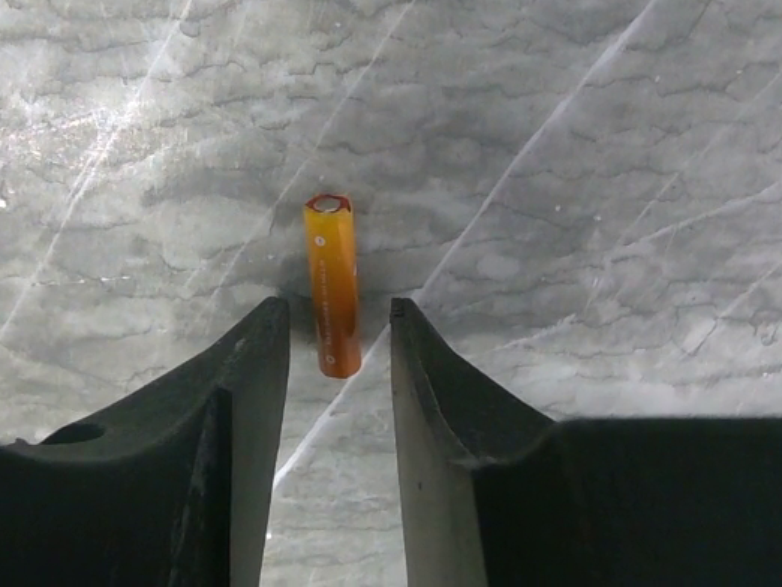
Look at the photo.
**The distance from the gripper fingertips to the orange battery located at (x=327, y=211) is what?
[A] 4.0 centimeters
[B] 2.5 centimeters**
B

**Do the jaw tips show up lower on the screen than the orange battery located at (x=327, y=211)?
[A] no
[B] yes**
B

